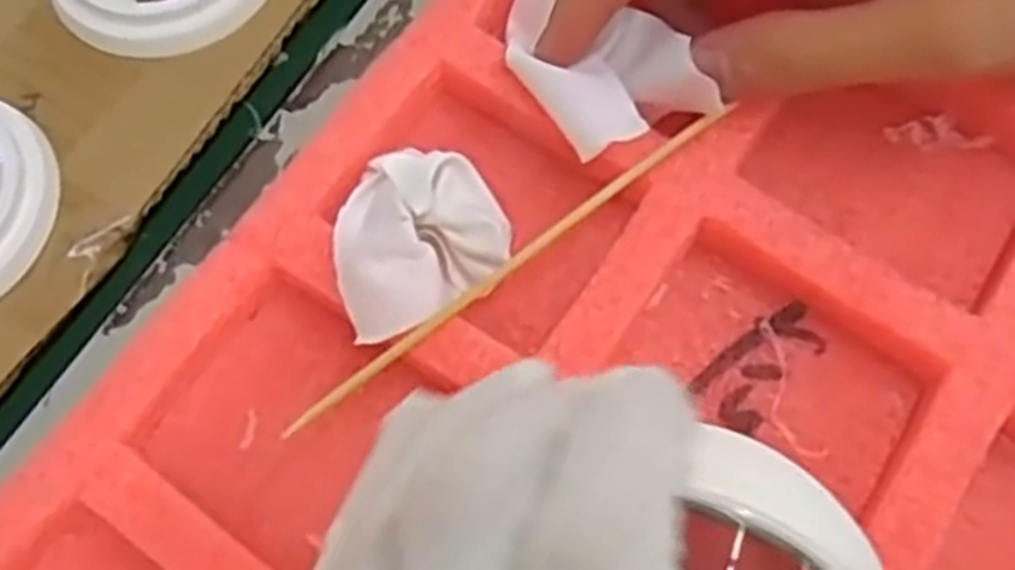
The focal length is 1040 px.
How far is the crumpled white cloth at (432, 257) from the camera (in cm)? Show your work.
Edges: (395, 150), (394, 339)
True size: about 4.6 cm
Size in pixels = sqrt((395 - 394)^2 + (339 - 150)^2) = 189 px
Distance from the camera = focal length * true size / size in pixels = 1040 * 4.6 / 189 = 25.3 cm
